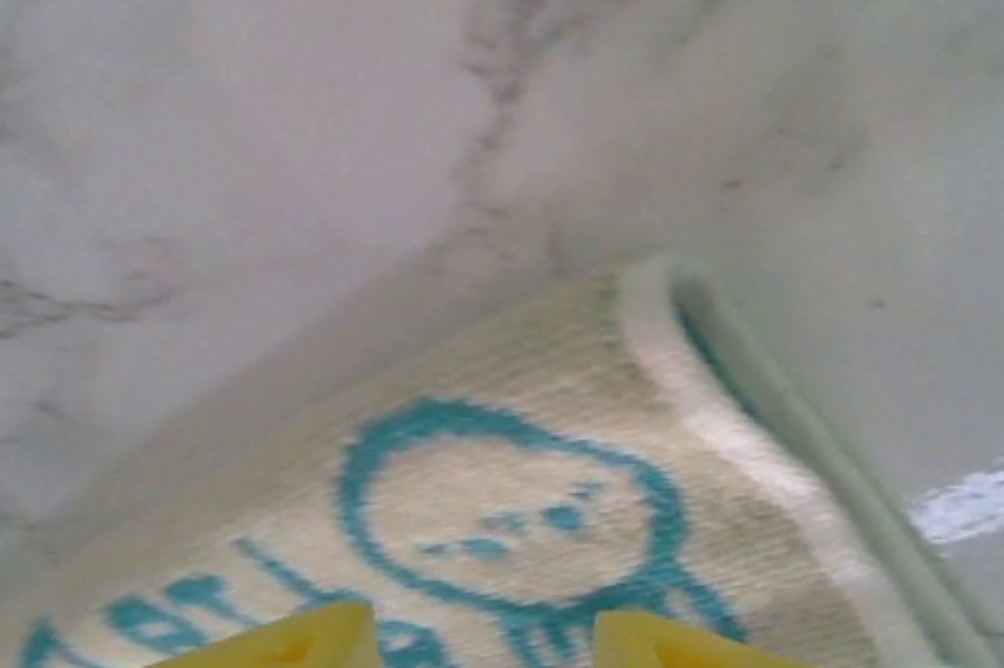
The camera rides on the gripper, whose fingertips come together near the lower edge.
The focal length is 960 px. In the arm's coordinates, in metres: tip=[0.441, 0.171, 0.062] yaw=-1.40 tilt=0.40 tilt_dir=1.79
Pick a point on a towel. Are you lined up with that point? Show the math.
Towel: pixel (570, 465)
Where the gripper would land: (604, 437)
Offset right in the picture ≈ -0.005 m
Offset up in the picture ≈ -0.006 m
Picture right, in the arm's axes = (cos(yaw), sin(yaw)) = (cos(-1.40), sin(-1.40)) = (0.170, -0.985)
Picture up, in the arm's axes = (-sin(yaw), cos(yaw)) = (0.985, 0.170)
Move = offset right × picture right + offset up × picture up = -0.005 × (0.170, -0.985) + (-0.006) × (0.985, 0.170) = (-0.007, 0.004) m
Target = tip + move = (0.441, 0.171) + (-0.007, 0.004) = (0.434, 0.175) m
Length of the move = √((-0.007)² + 0.004²) = 0.008 m
Lined up (within 0.02 m)? 0.008 < 0.02, so yes
